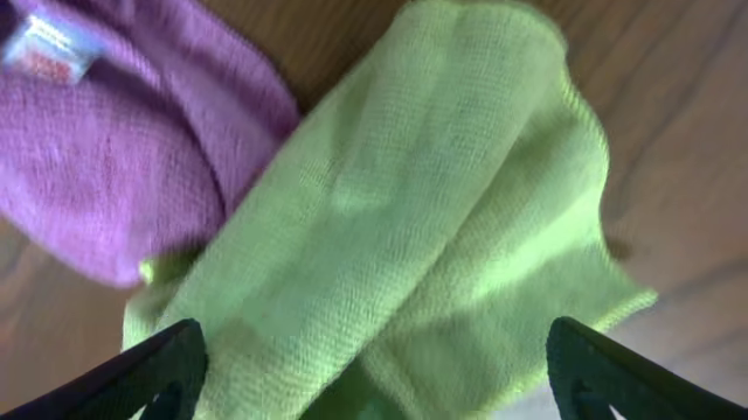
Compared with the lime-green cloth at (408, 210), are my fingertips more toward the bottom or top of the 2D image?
bottom

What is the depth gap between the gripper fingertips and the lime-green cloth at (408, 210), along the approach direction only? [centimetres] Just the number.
3.0

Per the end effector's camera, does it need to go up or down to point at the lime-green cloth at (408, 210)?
up

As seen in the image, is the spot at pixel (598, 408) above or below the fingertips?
below

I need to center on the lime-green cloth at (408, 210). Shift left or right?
right

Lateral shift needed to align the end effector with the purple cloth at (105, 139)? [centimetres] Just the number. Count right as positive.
-9.8

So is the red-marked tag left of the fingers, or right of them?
left

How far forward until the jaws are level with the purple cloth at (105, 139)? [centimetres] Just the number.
6.4

